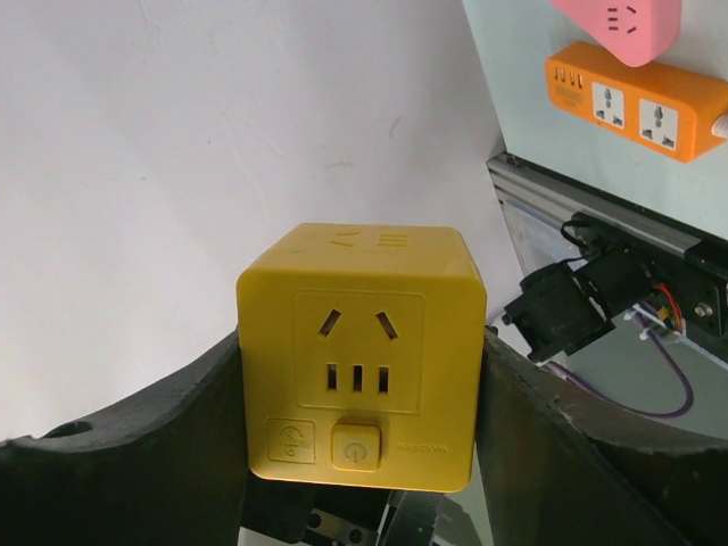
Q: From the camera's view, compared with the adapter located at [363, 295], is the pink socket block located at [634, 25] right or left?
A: Right
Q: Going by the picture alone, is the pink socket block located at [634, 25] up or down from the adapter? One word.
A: Up
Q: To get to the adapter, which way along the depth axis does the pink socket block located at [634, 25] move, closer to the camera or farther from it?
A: Closer
